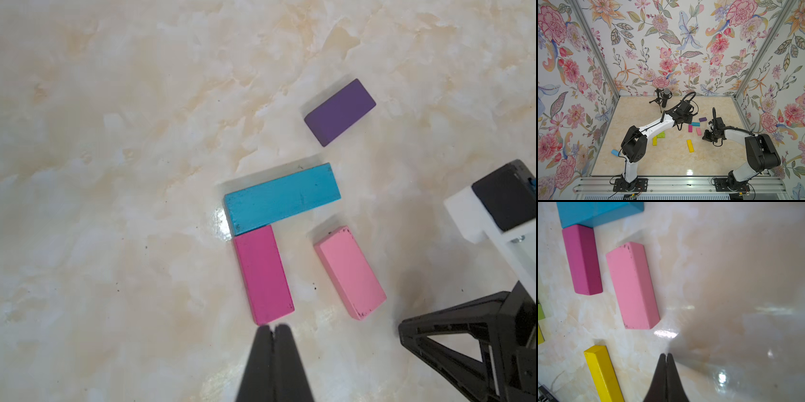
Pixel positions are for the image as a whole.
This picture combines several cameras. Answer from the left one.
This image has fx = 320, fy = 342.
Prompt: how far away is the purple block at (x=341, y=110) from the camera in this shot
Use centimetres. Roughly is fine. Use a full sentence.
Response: The purple block at (x=341, y=110) lies at roughly 28 cm from the camera.

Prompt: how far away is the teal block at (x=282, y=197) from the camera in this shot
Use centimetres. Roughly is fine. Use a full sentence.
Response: The teal block at (x=282, y=197) lies at roughly 25 cm from the camera.

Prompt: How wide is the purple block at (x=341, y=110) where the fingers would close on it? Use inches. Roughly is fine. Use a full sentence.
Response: Edge to edge, the purple block at (x=341, y=110) spans 1 in.

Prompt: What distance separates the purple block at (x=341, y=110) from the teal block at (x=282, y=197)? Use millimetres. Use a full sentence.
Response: A string stretched from the purple block at (x=341, y=110) to the teal block at (x=282, y=197) would measure 89 mm.

